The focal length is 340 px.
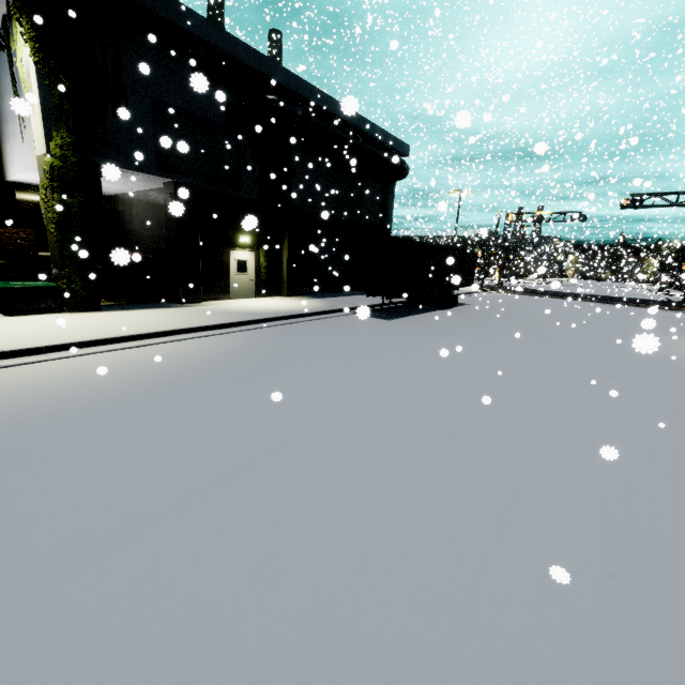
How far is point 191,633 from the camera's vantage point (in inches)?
95.0

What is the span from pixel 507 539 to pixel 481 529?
0.82ft

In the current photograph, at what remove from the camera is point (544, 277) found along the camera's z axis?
238 feet

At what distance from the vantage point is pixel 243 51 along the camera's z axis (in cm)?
1401

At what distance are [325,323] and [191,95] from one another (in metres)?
10.7

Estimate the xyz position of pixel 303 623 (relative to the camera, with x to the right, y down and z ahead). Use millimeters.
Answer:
(-287, 2065, 2518)

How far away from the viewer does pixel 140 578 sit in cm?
279

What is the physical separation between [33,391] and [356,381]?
6.00 meters

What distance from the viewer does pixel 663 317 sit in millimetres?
22953

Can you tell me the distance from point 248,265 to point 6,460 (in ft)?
47.6

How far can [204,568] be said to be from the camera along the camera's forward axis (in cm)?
289

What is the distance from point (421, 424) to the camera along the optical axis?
5.71 meters

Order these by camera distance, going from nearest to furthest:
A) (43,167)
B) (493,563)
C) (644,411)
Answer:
(493,563) → (644,411) → (43,167)

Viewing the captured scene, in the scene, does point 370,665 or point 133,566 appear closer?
point 370,665

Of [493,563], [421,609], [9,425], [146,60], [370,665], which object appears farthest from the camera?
[146,60]

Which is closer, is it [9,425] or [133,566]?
[133,566]

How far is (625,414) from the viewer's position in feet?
21.7

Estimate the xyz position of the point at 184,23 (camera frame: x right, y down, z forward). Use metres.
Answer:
(-5.59, -11.32, 12.13)

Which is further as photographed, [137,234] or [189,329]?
[137,234]

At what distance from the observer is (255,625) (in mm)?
2475

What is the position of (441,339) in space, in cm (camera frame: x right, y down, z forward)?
(352, -10, 1218)

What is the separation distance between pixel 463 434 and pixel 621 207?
1321 inches

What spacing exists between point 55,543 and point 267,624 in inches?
82.9
